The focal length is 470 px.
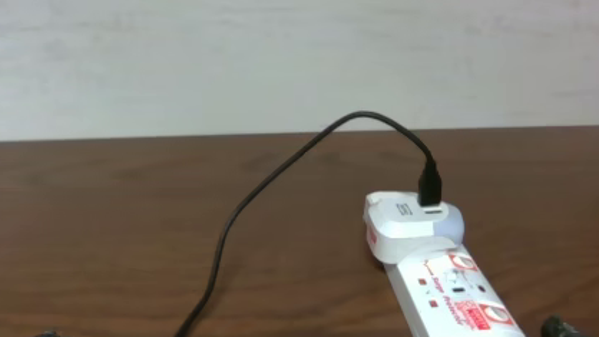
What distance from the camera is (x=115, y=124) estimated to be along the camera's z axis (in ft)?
1.967

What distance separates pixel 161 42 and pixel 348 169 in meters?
0.270

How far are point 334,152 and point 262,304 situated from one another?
0.273m

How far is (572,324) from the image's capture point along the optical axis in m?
0.326

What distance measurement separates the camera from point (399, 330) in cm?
31.7

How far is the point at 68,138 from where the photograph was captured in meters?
0.601

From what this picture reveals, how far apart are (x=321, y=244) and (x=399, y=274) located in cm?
8.6

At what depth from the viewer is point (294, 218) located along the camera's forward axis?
44.2 cm

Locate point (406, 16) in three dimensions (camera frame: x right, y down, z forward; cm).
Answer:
(12.9, -18.3, 57.9)

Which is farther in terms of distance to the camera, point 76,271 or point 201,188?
point 201,188

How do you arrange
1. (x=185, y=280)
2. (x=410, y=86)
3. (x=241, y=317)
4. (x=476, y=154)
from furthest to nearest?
(x=410, y=86) > (x=476, y=154) > (x=185, y=280) > (x=241, y=317)

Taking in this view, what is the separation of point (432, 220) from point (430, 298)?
0.060 meters

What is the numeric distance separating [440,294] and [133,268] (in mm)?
239

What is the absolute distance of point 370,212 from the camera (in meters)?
0.360

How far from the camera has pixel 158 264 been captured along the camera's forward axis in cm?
37.9

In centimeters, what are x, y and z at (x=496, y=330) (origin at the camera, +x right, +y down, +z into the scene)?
(12.3, 10.1, 28.6)

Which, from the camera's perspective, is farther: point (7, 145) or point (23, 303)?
point (7, 145)

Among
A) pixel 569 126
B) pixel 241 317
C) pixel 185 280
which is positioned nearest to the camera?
pixel 241 317

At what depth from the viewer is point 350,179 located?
510 mm

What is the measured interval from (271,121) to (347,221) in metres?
0.230

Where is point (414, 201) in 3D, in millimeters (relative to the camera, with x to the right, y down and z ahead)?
(87, 25, 355)

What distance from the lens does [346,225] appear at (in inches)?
17.03
